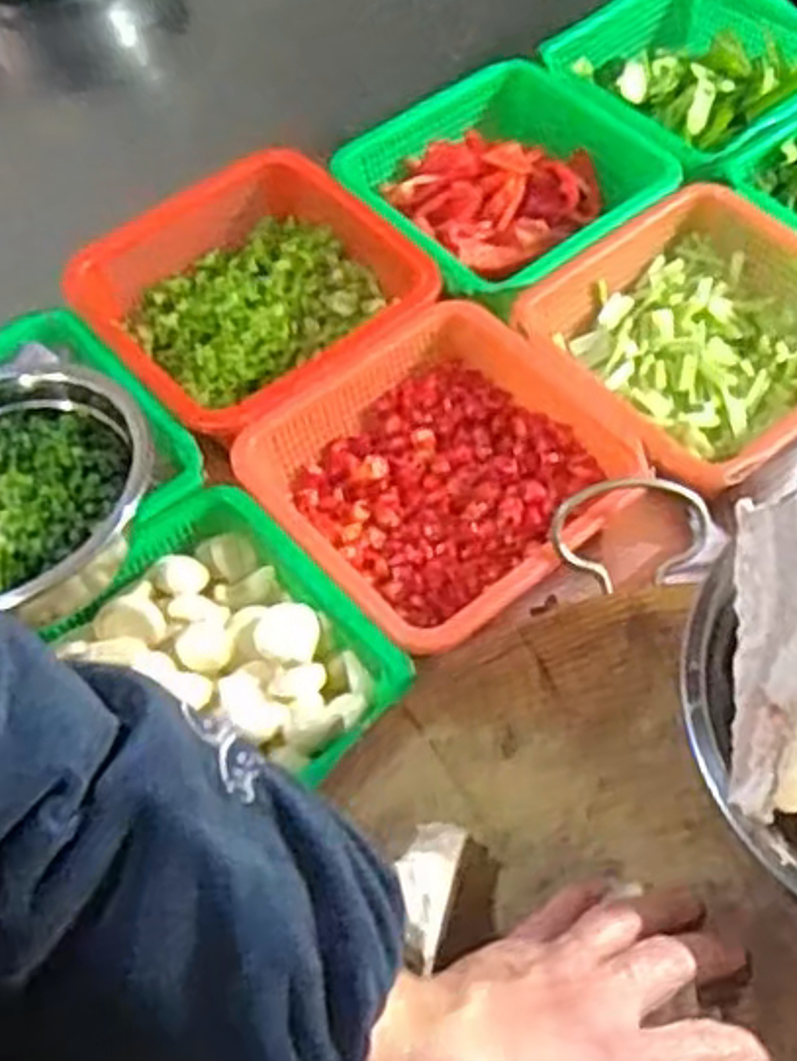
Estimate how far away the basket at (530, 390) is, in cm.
65.7
